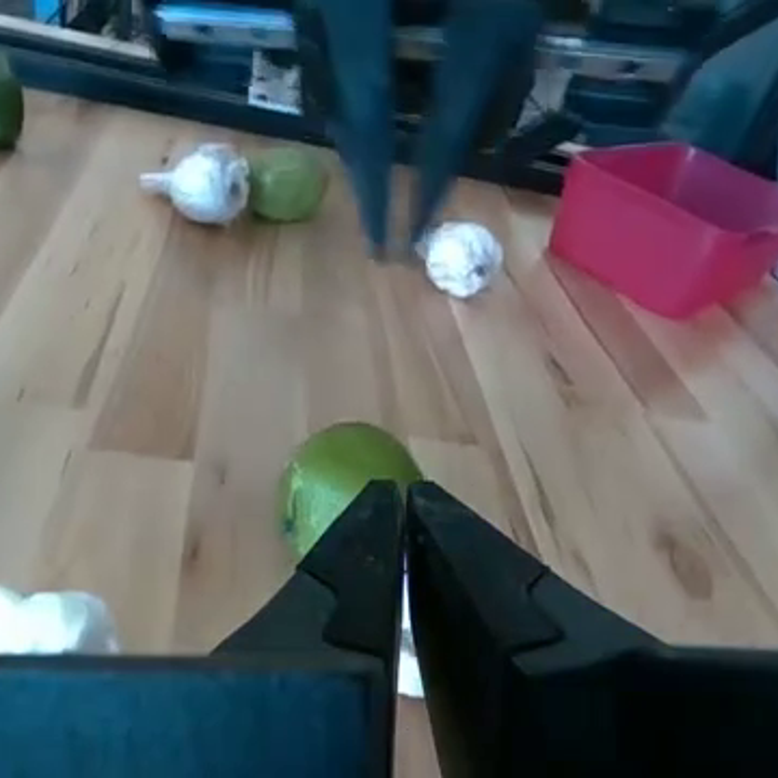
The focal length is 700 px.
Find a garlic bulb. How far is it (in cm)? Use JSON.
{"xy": [202, 184], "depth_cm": 38.9}
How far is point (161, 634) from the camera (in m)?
0.20
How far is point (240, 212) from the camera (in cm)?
43.5
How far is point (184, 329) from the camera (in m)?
0.32
